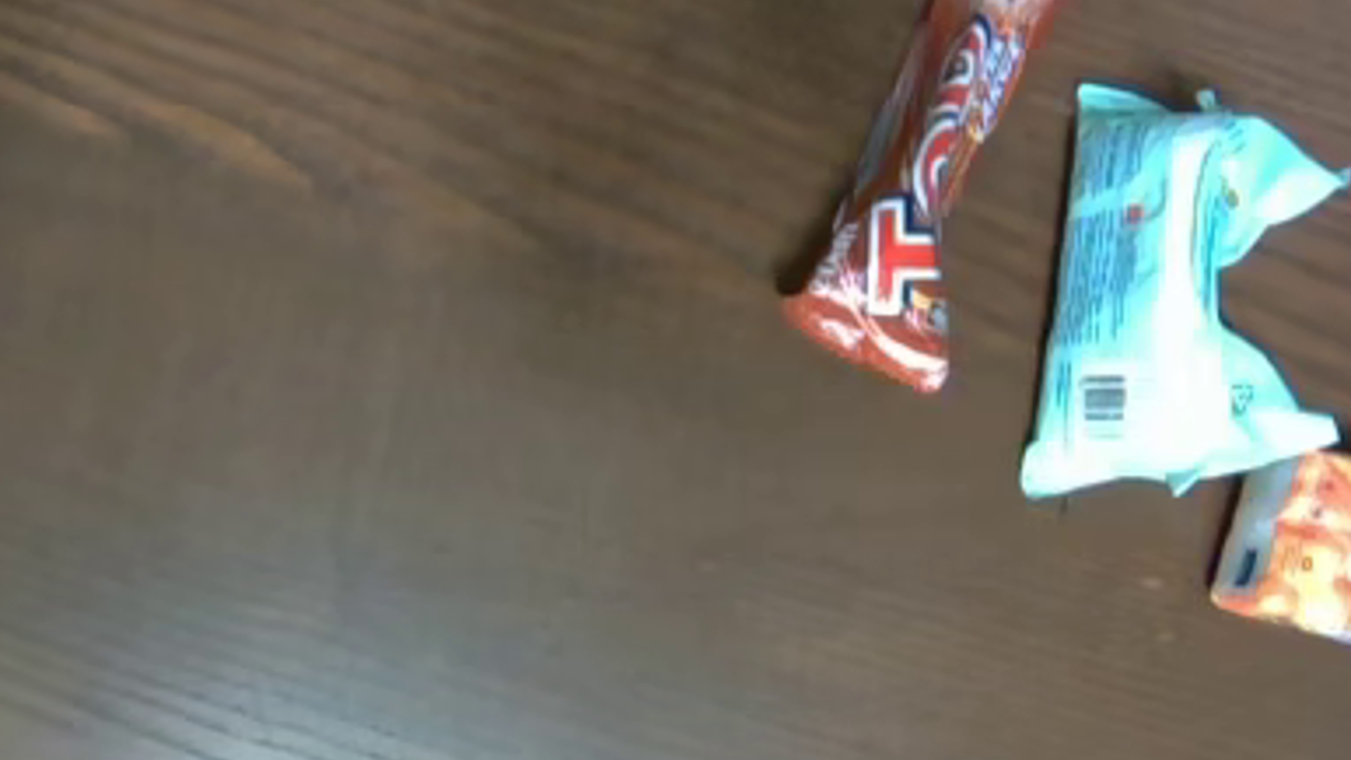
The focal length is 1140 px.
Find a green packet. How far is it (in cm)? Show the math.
Position in the image: (1163, 408)
Opposite edges: (1175, 488), (1212, 101)
Size in the image = √((1212 - 1175)² + (488 - 101)²) = 389 px
Actual size ≈ 11.1 cm
Depth = focal length · actual size / size in the image = 1140 · 11.1 / 389 = 32.5 cm
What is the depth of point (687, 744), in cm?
36.1
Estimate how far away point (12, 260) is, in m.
0.354
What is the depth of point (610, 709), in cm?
36.0
